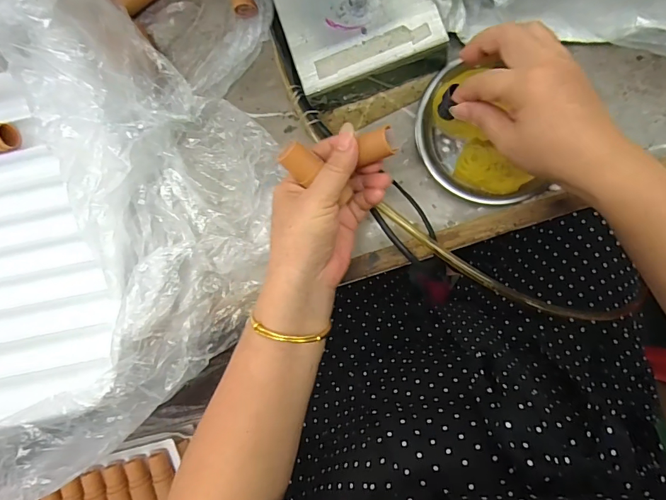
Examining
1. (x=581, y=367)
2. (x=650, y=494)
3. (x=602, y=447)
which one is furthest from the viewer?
(x=581, y=367)

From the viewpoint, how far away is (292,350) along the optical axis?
0.973 ft

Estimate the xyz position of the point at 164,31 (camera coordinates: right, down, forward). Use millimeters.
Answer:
(-160, -210, 417)

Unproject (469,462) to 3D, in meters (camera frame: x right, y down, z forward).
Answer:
(0.089, 0.138, 0.271)

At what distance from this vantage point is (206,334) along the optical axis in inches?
13.77

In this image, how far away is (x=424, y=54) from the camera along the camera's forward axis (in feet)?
1.112

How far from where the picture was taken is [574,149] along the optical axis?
10.18 inches

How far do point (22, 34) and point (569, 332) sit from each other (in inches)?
20.28

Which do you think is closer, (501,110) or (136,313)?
(501,110)

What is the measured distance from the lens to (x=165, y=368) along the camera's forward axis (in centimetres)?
34.5

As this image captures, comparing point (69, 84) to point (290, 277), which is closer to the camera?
point (290, 277)

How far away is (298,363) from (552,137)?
0.744ft

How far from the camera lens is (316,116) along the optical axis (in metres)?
0.378

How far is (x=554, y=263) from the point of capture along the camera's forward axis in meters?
0.437

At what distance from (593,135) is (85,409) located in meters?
0.412

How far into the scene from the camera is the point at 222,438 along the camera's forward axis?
0.965 feet

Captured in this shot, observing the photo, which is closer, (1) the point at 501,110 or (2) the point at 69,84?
(1) the point at 501,110

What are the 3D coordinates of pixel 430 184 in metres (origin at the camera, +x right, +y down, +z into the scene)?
(0.089, -0.059, 0.376)

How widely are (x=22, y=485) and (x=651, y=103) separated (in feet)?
1.967

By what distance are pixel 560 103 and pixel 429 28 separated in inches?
5.03

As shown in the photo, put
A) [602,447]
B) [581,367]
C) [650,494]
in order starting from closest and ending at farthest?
[650,494] < [602,447] < [581,367]

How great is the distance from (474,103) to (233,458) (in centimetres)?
30.4

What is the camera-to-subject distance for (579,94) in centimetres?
26.4
